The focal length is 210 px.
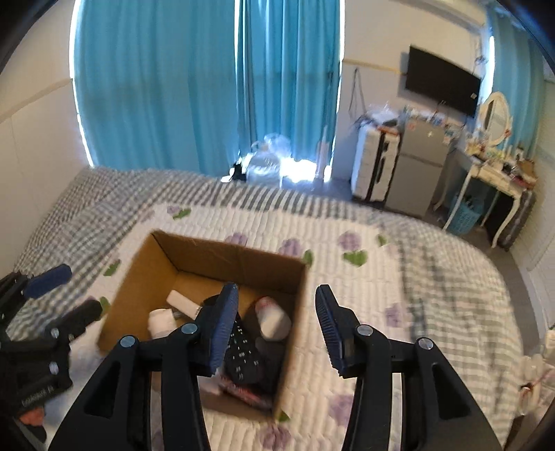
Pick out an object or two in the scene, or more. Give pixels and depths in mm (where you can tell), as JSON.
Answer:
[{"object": "bed", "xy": [416, 278], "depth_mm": 314}, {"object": "black remote", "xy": [243, 350], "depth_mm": 217}, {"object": "white charger", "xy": [182, 302], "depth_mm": 268}, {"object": "grey fridge", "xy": [416, 173], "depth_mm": 1324}, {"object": "dressing table", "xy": [493, 177]}, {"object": "cardboard box", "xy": [139, 278], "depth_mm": 243}]

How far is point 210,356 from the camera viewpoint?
64 millimetres

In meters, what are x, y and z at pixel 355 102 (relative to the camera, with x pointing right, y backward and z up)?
(0.666, -1.481, 1.107)

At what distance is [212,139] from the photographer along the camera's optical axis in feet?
5.029

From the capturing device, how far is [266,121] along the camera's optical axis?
1.900m

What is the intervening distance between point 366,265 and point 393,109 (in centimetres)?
157.7

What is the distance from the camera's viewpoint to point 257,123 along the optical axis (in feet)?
6.317

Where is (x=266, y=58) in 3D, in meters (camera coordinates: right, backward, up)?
(-0.096, -1.467, 1.595)

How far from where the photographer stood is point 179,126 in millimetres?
1163

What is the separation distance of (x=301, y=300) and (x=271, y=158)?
1385mm

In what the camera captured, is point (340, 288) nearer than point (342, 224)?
Yes

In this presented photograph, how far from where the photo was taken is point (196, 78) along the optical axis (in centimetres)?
111.7

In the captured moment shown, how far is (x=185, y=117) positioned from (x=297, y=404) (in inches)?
59.88

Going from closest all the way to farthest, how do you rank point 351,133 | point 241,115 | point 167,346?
point 167,346 < point 351,133 < point 241,115

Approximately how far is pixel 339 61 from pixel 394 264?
182.8cm

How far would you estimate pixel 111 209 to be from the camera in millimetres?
426

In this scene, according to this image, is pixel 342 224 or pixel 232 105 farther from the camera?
pixel 232 105

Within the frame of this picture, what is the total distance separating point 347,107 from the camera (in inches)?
60.46
